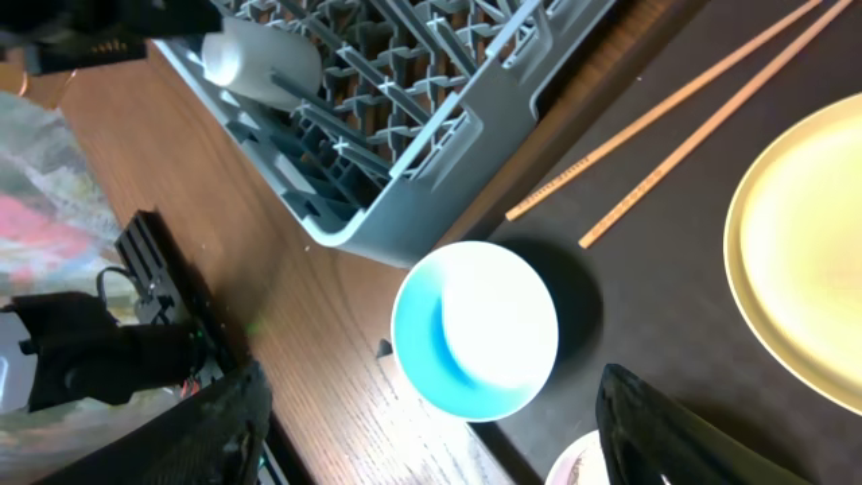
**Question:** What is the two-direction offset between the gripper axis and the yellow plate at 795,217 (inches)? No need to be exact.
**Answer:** Right by 9 inches, then down by 1 inch.

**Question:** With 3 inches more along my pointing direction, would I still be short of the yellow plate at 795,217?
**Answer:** Yes.

